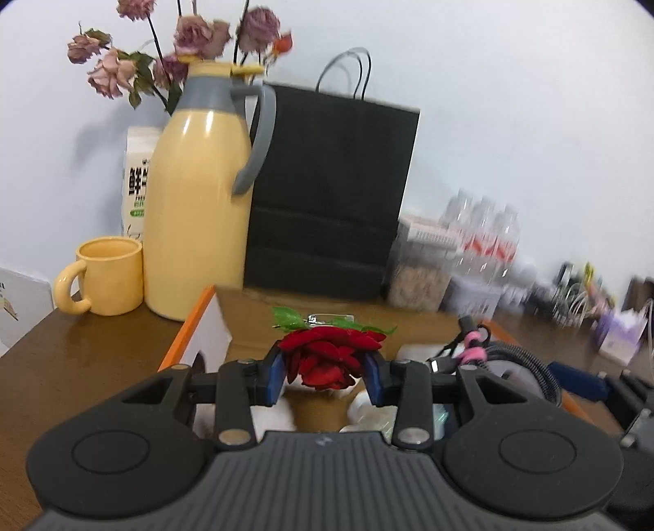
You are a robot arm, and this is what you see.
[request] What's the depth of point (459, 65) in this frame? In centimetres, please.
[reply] 48.3 cm
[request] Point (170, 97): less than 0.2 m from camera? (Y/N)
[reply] N
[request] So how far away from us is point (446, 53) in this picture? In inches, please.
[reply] 18.6 in
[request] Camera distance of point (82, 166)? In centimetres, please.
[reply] 49.7 cm
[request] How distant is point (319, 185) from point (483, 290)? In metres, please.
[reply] 0.348 m
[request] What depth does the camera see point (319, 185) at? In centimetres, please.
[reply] 46.0 cm
